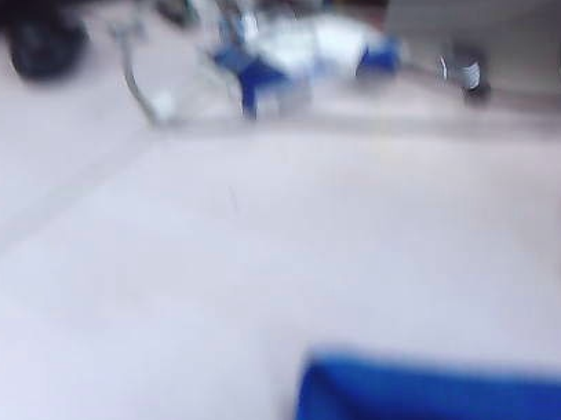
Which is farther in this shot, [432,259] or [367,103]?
[367,103]

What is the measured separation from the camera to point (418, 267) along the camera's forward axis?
1.301 feet

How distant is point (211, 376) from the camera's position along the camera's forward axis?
12.42 inches

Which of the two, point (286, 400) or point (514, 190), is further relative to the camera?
point (514, 190)

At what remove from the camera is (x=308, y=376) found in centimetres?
29.2

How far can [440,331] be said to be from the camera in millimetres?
354

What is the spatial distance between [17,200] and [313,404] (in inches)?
9.86

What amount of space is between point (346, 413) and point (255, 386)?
0.170 ft

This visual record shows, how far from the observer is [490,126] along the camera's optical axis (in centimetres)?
55.2

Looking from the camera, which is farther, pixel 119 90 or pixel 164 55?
pixel 164 55

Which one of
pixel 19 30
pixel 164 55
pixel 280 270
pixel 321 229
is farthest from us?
pixel 164 55

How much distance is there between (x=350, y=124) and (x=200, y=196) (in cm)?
16.5

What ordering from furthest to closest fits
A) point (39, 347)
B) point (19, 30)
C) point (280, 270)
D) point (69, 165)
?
point (19, 30)
point (69, 165)
point (280, 270)
point (39, 347)

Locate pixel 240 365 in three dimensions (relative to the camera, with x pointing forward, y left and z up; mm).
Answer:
(323, 21, -80)

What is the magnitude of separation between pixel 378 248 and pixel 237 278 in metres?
0.097

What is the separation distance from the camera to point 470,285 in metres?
0.386

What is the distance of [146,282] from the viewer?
0.366 meters

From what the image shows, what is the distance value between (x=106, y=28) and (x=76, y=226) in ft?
1.074

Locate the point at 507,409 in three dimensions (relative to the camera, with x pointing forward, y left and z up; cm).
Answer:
(25.0, -9.1, -8.0)

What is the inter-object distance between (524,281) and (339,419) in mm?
175

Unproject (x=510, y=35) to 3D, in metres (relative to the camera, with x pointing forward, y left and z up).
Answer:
(0.593, -0.216, 0.164)

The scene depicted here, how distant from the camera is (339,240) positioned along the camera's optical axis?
0.412m

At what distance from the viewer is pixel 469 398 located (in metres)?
0.260
